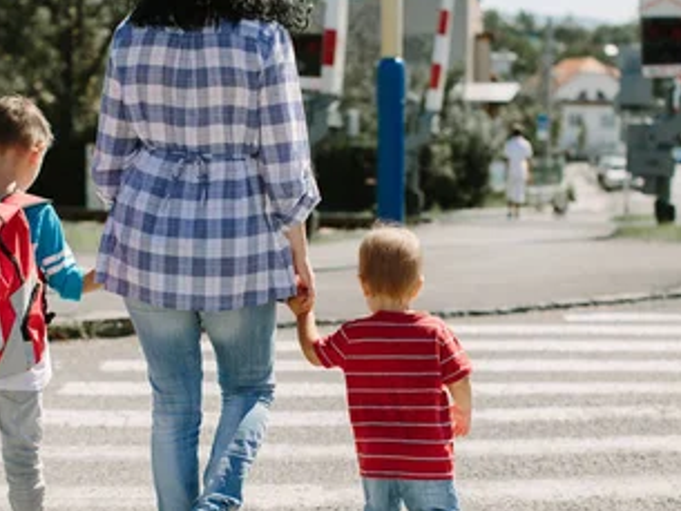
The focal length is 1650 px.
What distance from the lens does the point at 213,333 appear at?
4.67m

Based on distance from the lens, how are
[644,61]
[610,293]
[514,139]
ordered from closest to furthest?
[610,293] < [644,61] < [514,139]

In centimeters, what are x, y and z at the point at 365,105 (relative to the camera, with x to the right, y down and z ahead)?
(59, -361, 3997)

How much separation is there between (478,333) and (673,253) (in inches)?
243

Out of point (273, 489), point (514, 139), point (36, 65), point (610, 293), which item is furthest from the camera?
point (36, 65)

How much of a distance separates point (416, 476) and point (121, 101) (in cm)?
136

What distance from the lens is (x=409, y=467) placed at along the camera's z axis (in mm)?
4736

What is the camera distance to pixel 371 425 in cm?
475

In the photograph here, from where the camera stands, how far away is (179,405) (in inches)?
186

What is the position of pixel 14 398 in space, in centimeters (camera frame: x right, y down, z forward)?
(-96, 42, 480)

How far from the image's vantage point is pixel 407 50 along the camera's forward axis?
69534 mm

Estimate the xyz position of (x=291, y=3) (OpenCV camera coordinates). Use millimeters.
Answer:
(-140, -718, 4703)

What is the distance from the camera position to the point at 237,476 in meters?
4.67

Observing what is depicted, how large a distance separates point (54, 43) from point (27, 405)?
33.9 m

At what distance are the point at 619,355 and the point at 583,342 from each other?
0.66m

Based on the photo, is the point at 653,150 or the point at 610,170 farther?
the point at 610,170

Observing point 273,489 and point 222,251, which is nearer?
point 222,251

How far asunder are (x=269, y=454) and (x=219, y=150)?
2.69 m

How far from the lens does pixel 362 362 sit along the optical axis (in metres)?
4.72

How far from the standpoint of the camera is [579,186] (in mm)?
77047

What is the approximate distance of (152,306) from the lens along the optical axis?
463 centimetres

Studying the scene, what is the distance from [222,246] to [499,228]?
20759 mm
